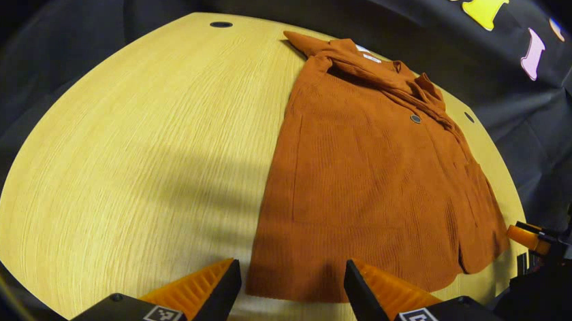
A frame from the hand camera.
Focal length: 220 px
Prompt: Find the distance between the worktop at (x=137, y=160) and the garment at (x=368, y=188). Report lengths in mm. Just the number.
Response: 223

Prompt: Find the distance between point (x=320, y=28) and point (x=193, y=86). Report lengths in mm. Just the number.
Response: 460

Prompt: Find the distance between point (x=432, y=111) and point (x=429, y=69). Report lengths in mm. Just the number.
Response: 355

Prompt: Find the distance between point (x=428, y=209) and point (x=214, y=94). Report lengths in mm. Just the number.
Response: 295

